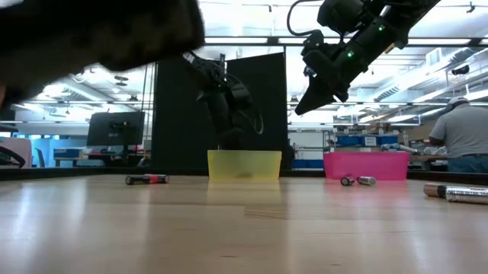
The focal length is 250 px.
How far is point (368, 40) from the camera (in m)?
0.41
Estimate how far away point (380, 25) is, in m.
0.40
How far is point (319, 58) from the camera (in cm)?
38.0
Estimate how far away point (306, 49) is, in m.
0.46
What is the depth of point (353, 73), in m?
0.43
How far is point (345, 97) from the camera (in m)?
0.50
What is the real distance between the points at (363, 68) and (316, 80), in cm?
8.3
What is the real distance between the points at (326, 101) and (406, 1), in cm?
19.4
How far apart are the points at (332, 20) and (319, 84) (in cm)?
12.0
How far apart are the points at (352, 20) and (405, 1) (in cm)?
7.9
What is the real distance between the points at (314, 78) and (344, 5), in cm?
12.9
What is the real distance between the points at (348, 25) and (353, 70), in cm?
8.1
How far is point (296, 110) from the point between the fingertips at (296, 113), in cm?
0.7
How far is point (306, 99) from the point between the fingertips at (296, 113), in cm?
3.4
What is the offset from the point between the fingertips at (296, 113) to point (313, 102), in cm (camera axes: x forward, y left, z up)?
-3.0, -2.4, 1.7
